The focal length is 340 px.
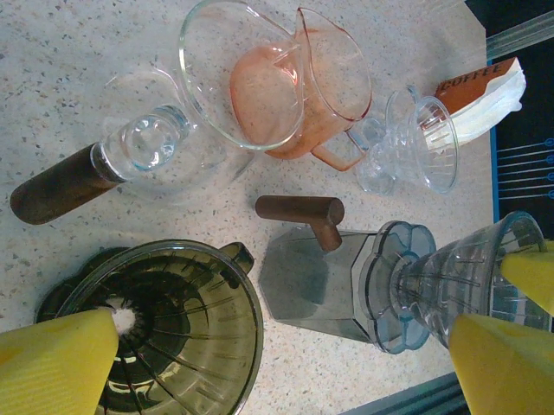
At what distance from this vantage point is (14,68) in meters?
0.193

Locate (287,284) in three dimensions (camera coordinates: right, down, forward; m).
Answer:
(0.009, 0.063, 0.272)

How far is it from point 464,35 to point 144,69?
26.78 inches

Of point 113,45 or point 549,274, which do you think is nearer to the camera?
point 549,274

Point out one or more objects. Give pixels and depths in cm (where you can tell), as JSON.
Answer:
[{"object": "coffee filters", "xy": [489, 99], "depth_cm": 46.7}, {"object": "small clear dripper", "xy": [415, 147]}]

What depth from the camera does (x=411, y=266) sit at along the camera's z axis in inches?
8.48

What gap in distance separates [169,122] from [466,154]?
62.4cm

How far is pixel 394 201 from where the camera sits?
1.465 ft

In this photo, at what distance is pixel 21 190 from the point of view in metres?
0.156

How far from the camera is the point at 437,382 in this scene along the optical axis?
48.1cm

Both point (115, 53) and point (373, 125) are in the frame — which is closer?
point (115, 53)

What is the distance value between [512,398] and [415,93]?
0.342 meters

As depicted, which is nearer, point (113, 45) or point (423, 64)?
point (113, 45)

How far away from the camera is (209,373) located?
19.4 centimetres

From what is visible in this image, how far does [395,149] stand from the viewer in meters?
0.357

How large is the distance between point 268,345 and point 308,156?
0.607 feet

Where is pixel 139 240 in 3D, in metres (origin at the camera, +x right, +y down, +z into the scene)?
(-0.094, 0.023, 0.232)

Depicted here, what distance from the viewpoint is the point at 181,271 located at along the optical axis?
18.7 centimetres
